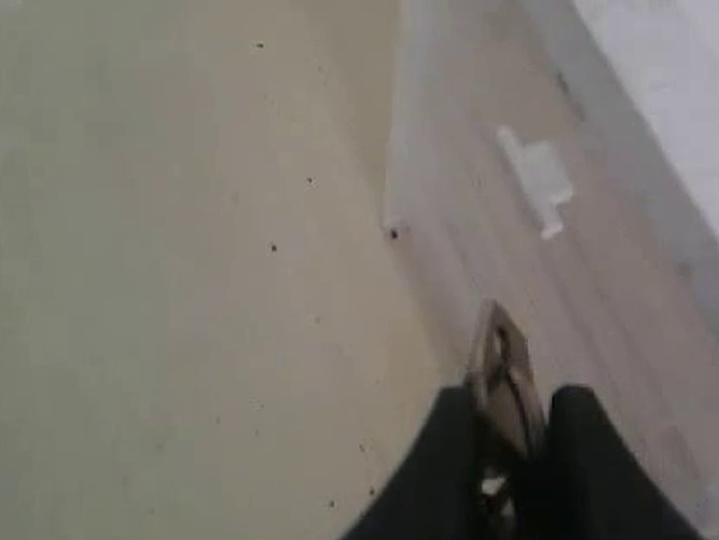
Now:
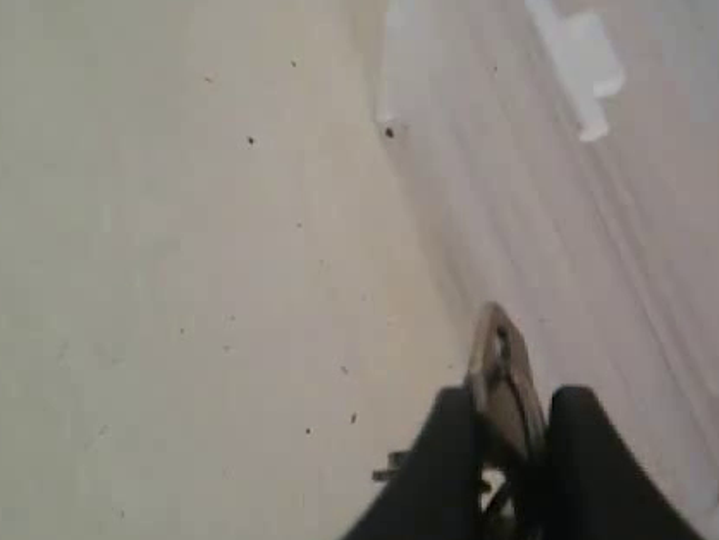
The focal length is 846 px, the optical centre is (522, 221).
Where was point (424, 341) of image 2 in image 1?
hidden
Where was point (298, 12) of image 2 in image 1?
[311, 137]
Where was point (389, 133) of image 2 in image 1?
[394, 234]
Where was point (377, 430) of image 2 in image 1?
hidden
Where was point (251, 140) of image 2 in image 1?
[274, 249]
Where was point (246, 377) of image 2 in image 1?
[275, 458]
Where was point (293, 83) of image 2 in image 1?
[308, 198]
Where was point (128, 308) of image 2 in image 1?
[171, 402]
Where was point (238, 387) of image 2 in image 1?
[268, 467]
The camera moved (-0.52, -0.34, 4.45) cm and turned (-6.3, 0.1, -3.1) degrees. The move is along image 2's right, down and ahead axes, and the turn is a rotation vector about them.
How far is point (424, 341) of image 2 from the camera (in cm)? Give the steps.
Match in image 1: hidden, so can't triangulate
Estimated depth ≈ 29.5 cm
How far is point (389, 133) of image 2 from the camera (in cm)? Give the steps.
Match in image 1: (394, 234)
Lens distortion: small
With the camera's turn undone = (394, 234) rotated by (6.3, -0.1, 3.1) degrees = (394, 134)
Parallax in x = 394 - 389 = 5 px, too small to triangulate
Estimated depth ≈ 32.1 cm
